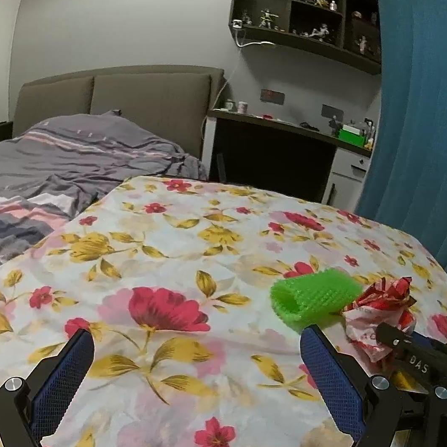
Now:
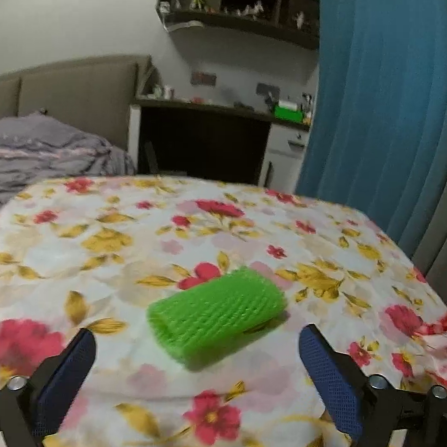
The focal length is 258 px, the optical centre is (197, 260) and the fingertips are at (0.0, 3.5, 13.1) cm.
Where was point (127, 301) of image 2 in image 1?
[248, 282]
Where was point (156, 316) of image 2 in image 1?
[285, 291]
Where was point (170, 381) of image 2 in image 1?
[289, 342]
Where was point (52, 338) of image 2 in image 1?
[188, 304]
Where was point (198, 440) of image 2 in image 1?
[310, 386]
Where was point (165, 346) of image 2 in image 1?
[285, 317]
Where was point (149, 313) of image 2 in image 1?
[273, 291]
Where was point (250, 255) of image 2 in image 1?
[332, 261]
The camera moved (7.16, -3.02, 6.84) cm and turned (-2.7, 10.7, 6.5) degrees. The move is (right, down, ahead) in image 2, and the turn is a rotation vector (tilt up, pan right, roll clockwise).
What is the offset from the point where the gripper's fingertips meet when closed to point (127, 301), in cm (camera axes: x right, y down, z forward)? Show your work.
Match in image 1: (248, 282)
Lens distortion: small
With the camera's turn undone = (248, 282) rotated by (2.7, -10.7, -6.5) degrees = (201, 266)
Disparity in x = 201 - 127 = 74 px
Pixels from centre = 201 - 197 = 4 px
Depth = (focal length * move right - pixels from centre * move ahead) / disparity = (258 * 7.16 - 4 * 6.84) / 74 = (1847.28 - 27.36) / 74 = 1819.92 / 74 = 24.6 cm
Right of the camera ≈ -7.0 cm
Down from the camera ≈ 4.1 cm
From the fingertips = (right, down, depth) - fingertips = (-7.0, 4.1, 24.6) - (0.0, 3.5, 13.1) = (-7.0, 0.6, 11.5) cm
Between the fingers? no
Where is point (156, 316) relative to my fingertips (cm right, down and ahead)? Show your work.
Match in image 1: (285, 291)
Lens distortion: too large to triangulate
Depth ≈ 19.3 cm
Right of the camera ≈ -3.2 cm
Down from the camera ≈ 4.3 cm
From the fingertips = (right, down, depth) - fingertips = (-3.2, 4.3, 19.3) - (0.0, 3.5, 13.1) = (-3.2, 0.8, 6.2) cm
Between the fingers? no
